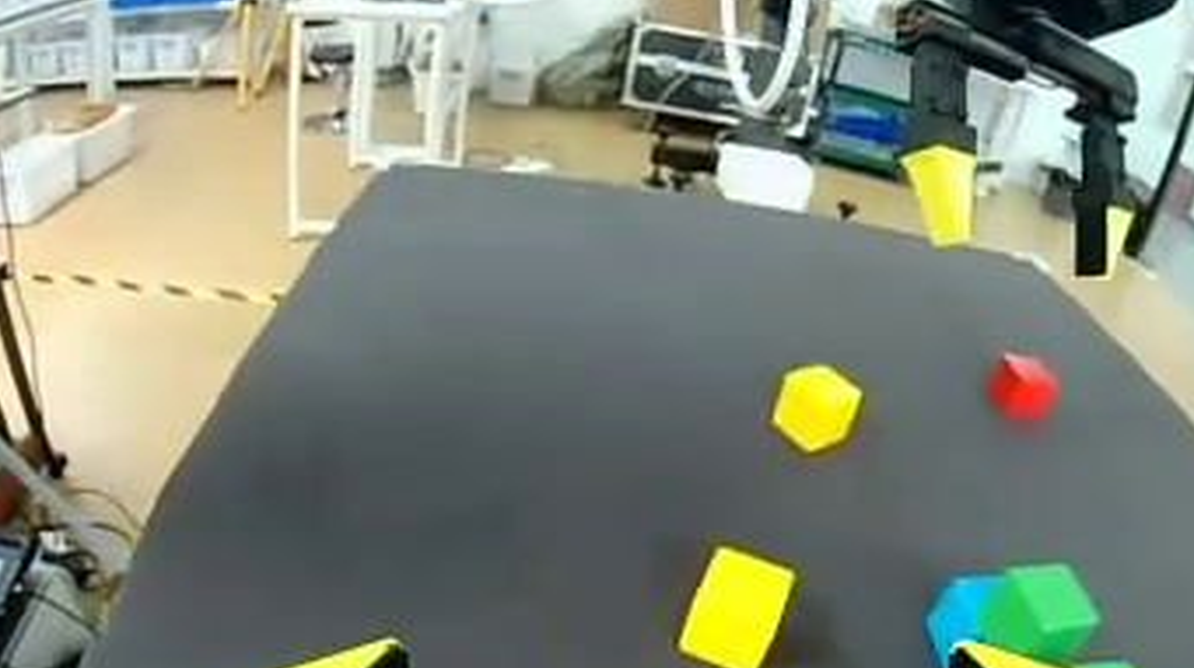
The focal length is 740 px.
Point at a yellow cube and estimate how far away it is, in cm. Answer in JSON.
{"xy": [737, 610], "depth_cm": 24.6}
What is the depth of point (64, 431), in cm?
117.5
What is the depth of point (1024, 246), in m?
3.51
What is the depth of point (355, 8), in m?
1.76
